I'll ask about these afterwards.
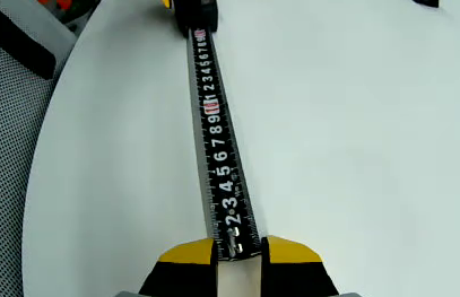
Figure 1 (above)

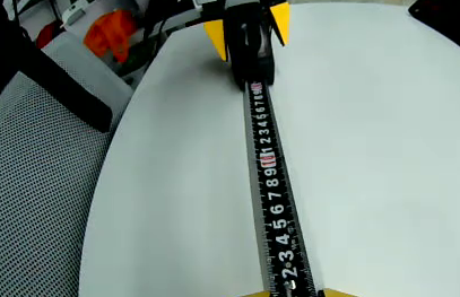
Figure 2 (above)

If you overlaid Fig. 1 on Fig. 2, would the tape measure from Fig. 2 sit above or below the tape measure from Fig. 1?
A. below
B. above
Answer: A. below
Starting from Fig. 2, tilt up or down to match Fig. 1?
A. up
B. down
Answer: B. down
